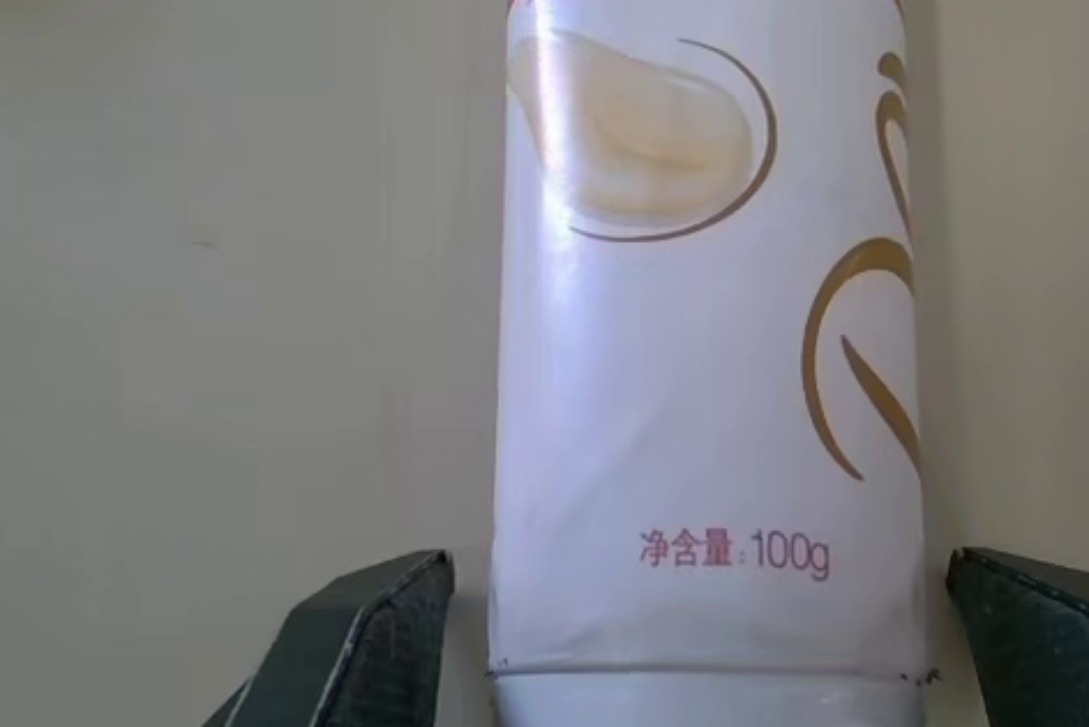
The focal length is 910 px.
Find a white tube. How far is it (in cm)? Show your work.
Position in the image: (697, 361)
Edges: (499, 390), (917, 390)
Size in the image = 917 - 499 = 418 px
Actual size ≈ 4.2 cm
Depth = focal length · actual size / size in the image = 910 · 4.2 / 418 = 9.1 cm
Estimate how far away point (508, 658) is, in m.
0.087
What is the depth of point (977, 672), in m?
0.098
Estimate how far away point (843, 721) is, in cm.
7.9
